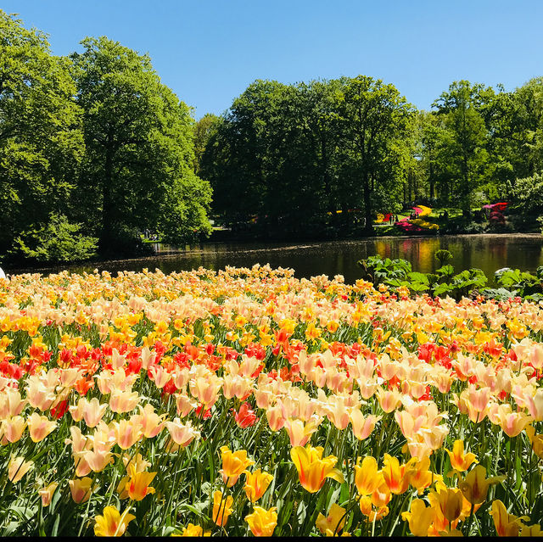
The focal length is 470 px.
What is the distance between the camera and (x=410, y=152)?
45.4m

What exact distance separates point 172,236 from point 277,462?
95.2ft

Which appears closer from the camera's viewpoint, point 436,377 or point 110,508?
point 110,508

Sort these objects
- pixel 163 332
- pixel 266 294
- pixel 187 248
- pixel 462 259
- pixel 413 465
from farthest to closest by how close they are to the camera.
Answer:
pixel 187 248
pixel 462 259
pixel 266 294
pixel 163 332
pixel 413 465

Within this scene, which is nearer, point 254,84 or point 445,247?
point 445,247

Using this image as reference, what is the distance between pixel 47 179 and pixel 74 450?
2553 centimetres

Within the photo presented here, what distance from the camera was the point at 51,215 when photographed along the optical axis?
78.4 ft

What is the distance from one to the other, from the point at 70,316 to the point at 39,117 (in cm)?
2276

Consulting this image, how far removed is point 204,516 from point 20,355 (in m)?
2.44

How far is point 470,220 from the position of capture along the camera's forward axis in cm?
3878

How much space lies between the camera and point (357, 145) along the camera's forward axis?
39.6 metres

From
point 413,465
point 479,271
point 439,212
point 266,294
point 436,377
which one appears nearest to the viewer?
point 413,465

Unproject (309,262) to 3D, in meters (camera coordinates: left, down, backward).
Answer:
(-1.64, -0.37, -20.38)

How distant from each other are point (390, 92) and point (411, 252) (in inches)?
771

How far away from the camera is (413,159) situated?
132 ft

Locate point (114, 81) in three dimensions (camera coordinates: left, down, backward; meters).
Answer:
(8.93, -10.84, -26.83)

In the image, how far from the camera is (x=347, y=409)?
149 centimetres

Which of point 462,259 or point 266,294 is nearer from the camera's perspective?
point 266,294

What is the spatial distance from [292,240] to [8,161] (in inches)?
847

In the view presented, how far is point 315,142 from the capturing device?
4056 centimetres

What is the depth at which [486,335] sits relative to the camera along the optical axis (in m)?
3.08

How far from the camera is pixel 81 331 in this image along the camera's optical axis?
12.4 ft

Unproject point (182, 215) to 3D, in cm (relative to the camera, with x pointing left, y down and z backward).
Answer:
(552, -349, -2930)
